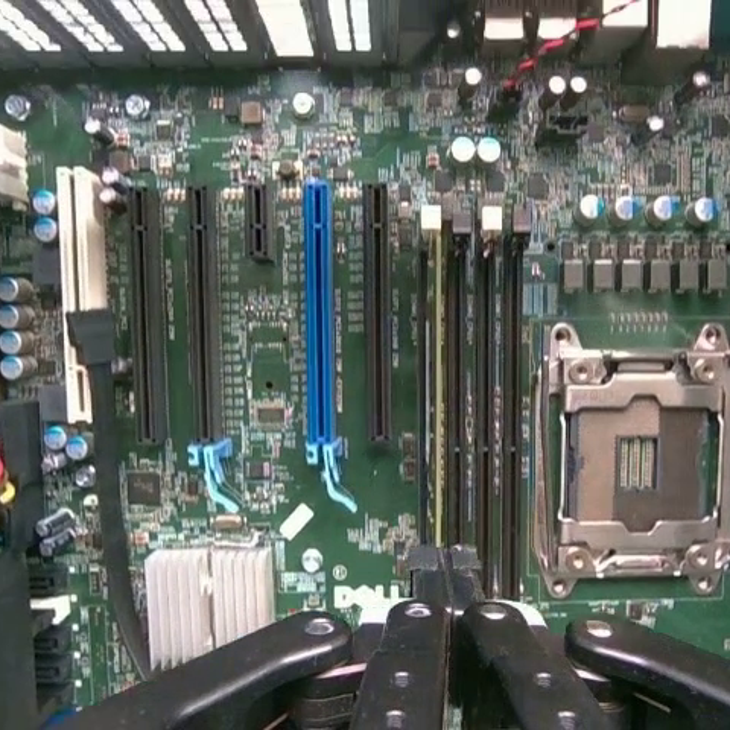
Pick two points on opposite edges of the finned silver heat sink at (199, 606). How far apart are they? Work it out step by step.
Physical span ≈ 4.6 cm
Endpoints: (148, 609), (275, 602)
Span in the image = √((275 - 148)² + (609 - 602)²) = 127 px
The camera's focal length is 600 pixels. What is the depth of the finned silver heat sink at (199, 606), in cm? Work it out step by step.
Distance = focal length · physical span / span in the image = 600 · 4.6 / 127 = 21.7 cm
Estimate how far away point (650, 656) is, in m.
0.091
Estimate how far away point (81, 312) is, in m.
0.195
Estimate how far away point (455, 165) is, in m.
0.214
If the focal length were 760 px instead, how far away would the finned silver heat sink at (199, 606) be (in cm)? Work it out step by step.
Distance = focal length · physical span / span in the image = 760 · 4.6 / 127 = 27.5 cm
